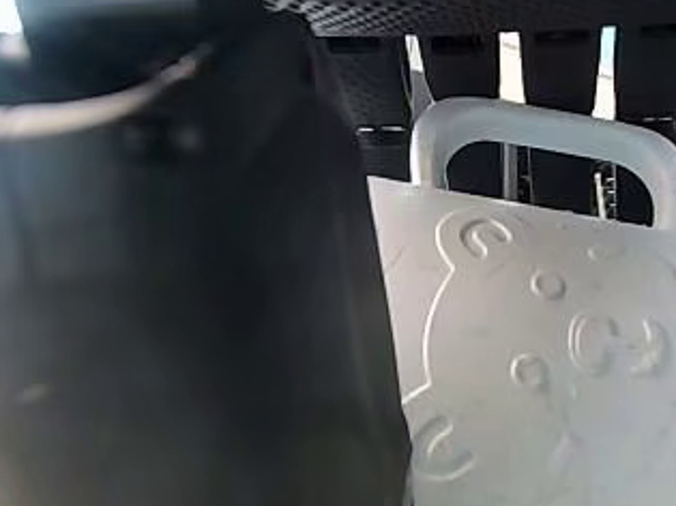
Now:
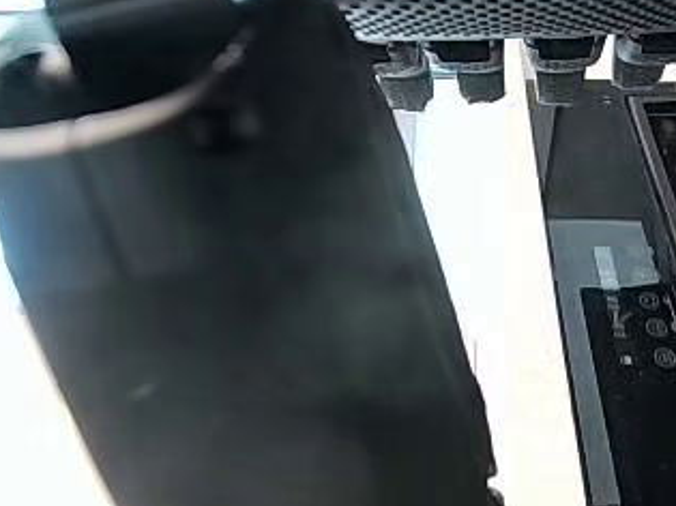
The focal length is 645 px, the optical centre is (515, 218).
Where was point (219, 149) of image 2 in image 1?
on the gripper
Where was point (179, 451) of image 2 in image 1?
on the gripper
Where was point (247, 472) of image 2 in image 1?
on the gripper
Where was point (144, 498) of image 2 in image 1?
on the gripper
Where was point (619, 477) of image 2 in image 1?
out of view
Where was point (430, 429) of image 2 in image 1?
on the gripper
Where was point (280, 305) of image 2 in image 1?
on the gripper
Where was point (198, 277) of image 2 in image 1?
on the gripper
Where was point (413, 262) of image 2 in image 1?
on the gripper
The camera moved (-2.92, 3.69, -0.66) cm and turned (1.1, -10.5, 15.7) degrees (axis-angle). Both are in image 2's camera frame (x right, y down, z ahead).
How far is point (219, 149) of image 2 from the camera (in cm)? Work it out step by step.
In image 1: it moves with the camera, so can't triangulate
Depth by eye ≈ 5.1 cm
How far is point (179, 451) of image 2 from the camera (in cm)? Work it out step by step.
In image 1: it moves with the camera, so can't triangulate
Depth by eye ≈ 5.4 cm
